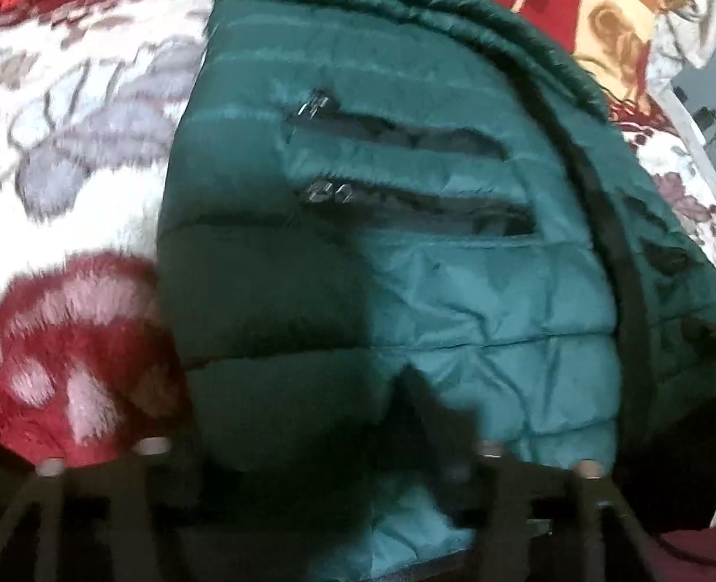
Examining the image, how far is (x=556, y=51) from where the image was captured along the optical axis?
0.25m

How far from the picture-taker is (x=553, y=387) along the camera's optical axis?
5.20 inches

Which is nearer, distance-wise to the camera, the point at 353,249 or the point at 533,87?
the point at 353,249

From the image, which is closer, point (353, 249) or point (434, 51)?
point (353, 249)

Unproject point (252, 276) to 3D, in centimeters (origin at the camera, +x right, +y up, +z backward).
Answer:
(-3.0, 0.4, -10.0)

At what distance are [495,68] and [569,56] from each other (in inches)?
5.49

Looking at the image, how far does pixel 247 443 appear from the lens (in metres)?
0.08

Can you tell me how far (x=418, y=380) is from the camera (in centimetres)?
10.5

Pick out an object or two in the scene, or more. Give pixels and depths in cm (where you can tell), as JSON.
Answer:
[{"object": "dark zipper band", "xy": [628, 284]}, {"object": "green puffer jacket", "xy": [442, 273], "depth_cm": 12.8}]

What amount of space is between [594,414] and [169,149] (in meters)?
0.22

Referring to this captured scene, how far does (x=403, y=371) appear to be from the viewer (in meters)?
0.11

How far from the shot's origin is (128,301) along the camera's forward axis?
108mm

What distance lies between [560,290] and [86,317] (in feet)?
0.63

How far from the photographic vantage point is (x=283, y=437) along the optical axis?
0.285 feet

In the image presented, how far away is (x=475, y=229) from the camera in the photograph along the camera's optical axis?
14.0cm

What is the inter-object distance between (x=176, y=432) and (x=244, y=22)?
0.21 m

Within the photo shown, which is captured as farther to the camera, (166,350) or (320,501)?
(166,350)

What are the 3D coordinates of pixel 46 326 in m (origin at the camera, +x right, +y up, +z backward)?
(-0.117, -0.013, -0.098)
